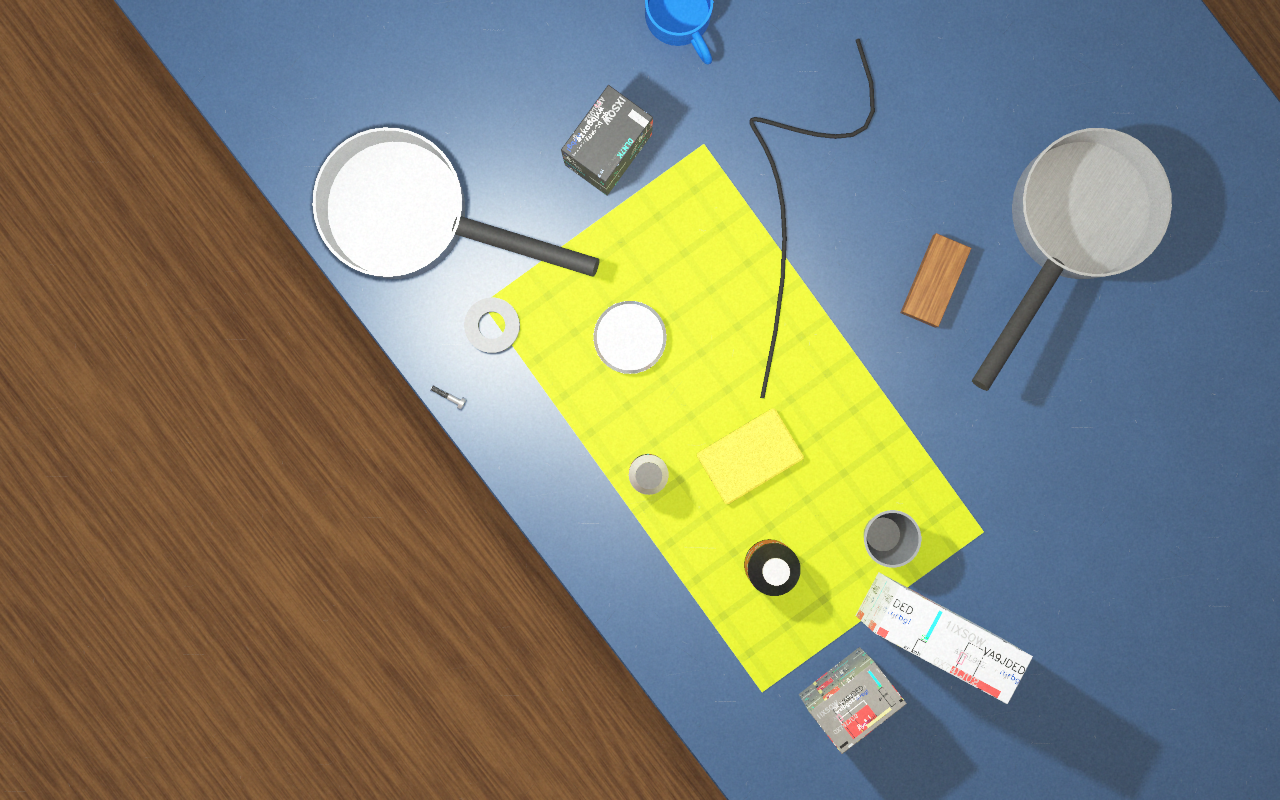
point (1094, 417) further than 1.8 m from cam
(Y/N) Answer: Y
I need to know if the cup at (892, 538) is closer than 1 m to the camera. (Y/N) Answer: N
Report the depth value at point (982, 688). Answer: The distance between the lens and point (982, 688) is 2.57 m.
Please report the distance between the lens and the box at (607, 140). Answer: Measured from the camera, the box at (607, 140) is 2.64 m away.
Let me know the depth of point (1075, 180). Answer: The depth of point (1075, 180) is 2.80 m.
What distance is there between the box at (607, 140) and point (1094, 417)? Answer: Taking depth into account, the box at (607, 140) and point (1094, 417) are 0.67 m apart.
